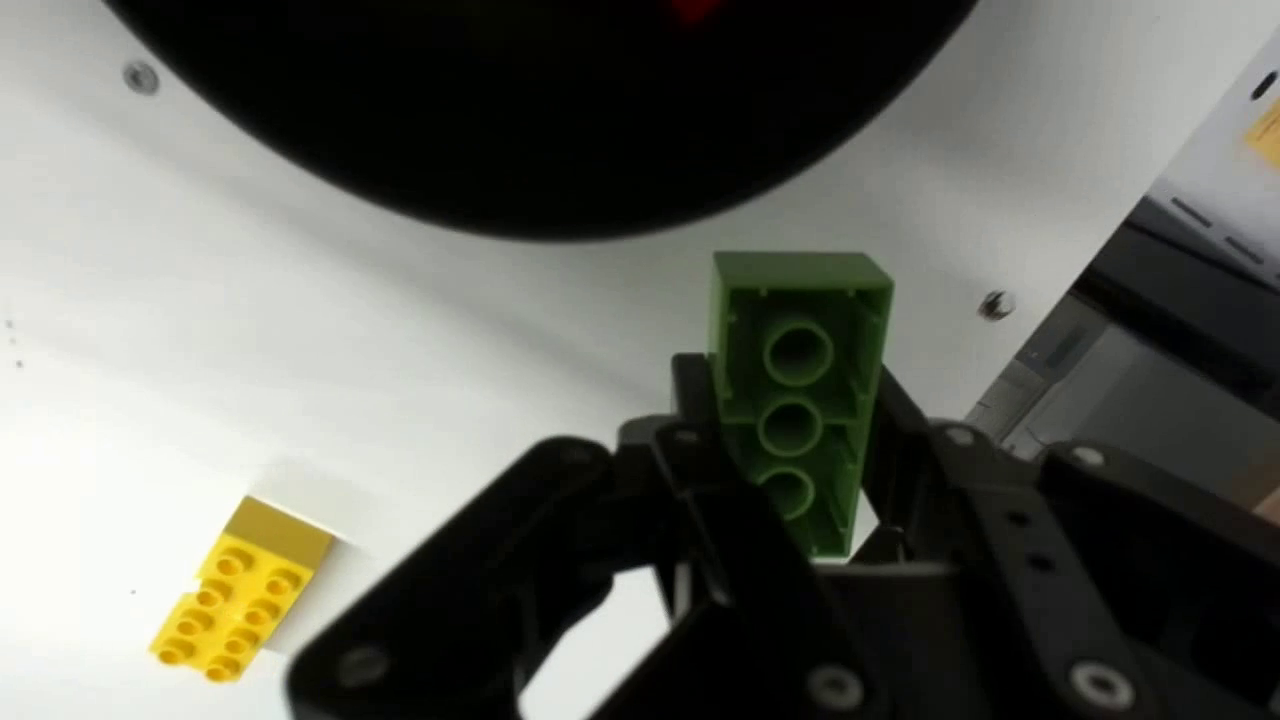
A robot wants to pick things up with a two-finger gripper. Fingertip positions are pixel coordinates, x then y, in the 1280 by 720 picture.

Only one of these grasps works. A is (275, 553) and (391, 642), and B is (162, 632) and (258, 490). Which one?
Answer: B

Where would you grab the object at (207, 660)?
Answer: [[170, 549], [317, 612]]

